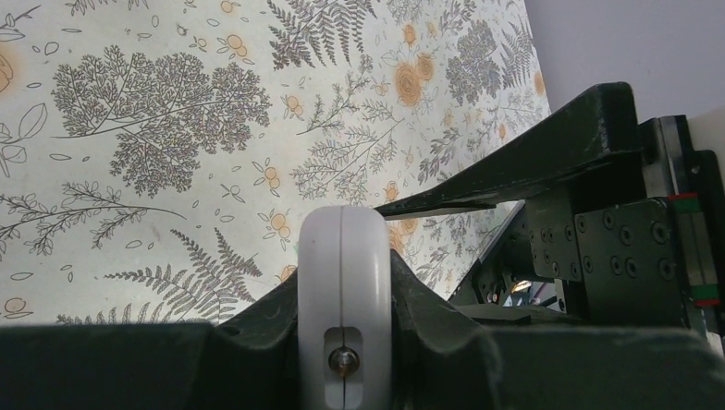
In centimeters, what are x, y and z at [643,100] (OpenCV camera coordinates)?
(45.2, -16.9, 63.4)

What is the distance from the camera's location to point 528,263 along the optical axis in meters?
0.52

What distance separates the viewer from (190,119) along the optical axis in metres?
0.26

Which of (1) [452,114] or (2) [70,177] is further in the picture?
(1) [452,114]

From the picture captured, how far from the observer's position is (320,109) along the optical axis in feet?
1.09

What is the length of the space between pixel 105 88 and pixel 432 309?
228 mm

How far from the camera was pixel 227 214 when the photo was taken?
0.27 m

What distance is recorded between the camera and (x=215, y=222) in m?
0.27

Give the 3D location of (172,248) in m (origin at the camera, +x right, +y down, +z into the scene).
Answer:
(-0.118, 0.027, 0.246)

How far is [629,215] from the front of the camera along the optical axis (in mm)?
120

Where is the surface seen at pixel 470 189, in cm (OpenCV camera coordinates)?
(4.3, -0.6, 16.0)

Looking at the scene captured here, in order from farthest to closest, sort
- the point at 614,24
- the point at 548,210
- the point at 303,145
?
the point at 614,24 → the point at 303,145 → the point at 548,210

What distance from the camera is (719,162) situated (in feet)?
0.34

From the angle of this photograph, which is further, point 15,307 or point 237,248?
point 237,248

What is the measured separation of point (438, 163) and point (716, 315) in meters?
0.35

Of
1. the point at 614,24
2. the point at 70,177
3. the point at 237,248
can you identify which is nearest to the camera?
the point at 70,177

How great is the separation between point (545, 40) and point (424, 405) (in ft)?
2.46

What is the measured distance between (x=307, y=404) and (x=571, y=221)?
0.13 meters

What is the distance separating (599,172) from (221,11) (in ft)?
0.84

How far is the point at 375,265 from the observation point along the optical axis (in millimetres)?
67

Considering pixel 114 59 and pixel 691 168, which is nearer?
pixel 691 168

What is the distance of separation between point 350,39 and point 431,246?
22.7 centimetres

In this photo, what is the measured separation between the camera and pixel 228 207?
0.27m
